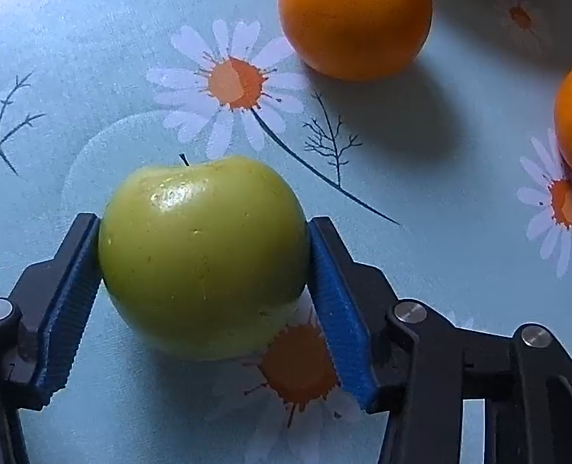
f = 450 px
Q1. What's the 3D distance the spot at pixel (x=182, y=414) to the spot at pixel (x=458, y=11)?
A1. They're about 206 mm apart.

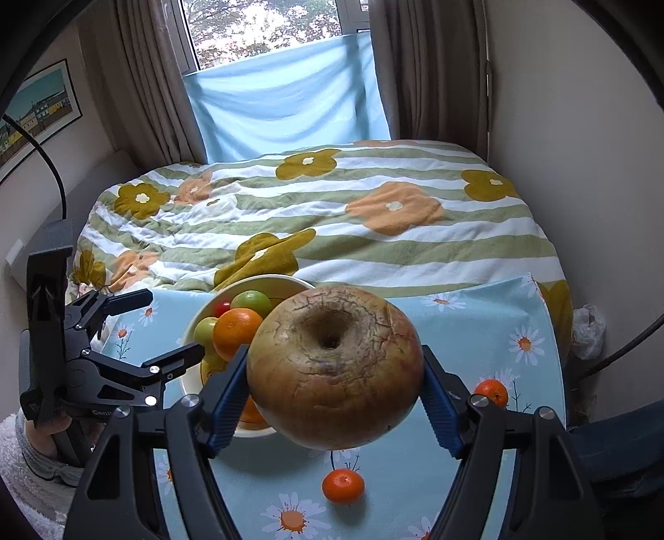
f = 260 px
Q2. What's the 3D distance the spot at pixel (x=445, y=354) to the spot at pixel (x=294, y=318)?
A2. They're about 219 mm apart.

